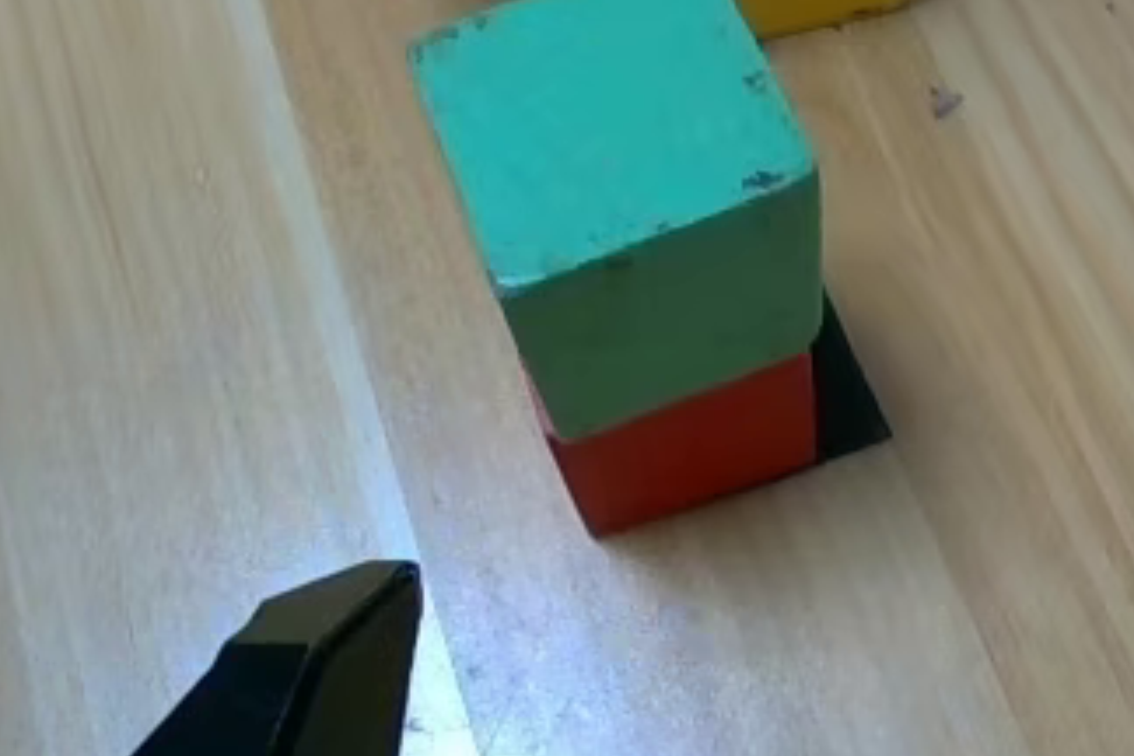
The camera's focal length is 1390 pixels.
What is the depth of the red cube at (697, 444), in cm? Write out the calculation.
Actual size ≈ 4.0 cm
Opposite edges: (566, 472), (812, 421)
Size in the image = sqrt((812 - 566)^2 + (472 - 421)^2) = 251 px
Depth = focal length * actual size / size in the image = 1390 * 4.0 / 251 = 22.2 cm
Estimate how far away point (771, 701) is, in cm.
21.6
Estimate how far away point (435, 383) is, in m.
0.245
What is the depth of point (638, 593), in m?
0.225
